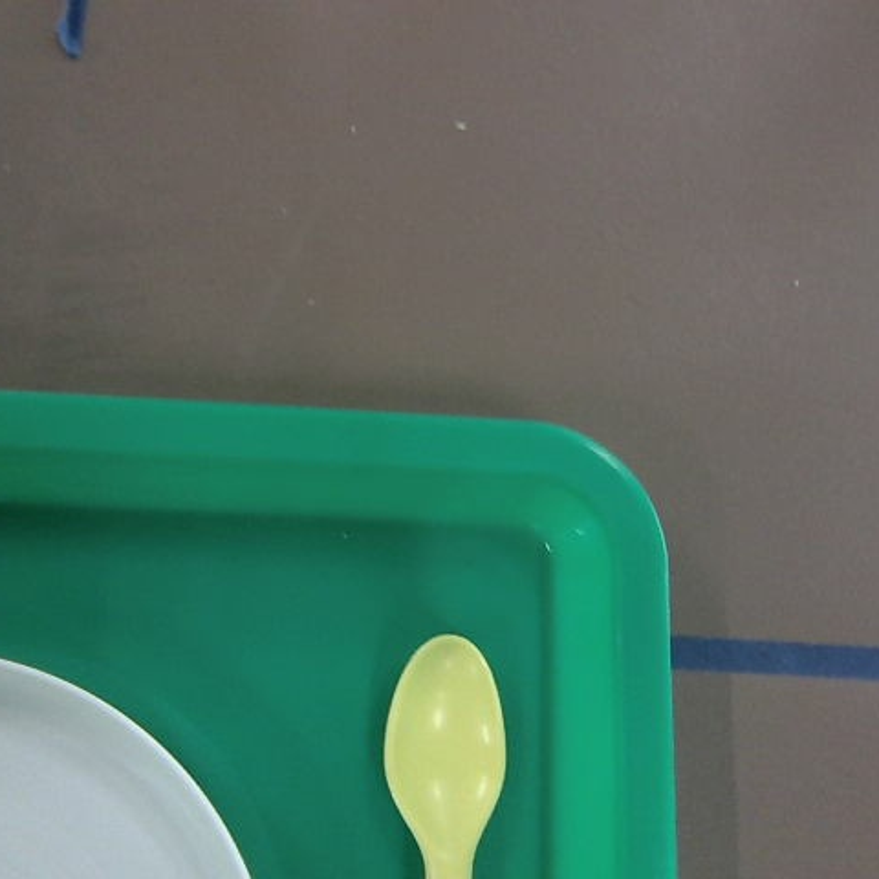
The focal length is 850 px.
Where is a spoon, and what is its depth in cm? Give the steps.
Position in the image: (444, 724)
Edges: (385, 757), (504, 757)
Size in pixels = 504 - 385 = 119 px
Actual size ≈ 3.2 cm
Depth = focal length × actual size / size in pixels = 850 × 3.2 / 119 = 22.9 cm
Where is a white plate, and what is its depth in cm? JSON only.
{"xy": [0, 773], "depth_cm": 21.7}
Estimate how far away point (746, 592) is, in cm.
25.4
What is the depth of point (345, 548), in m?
0.24
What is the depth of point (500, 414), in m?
0.26
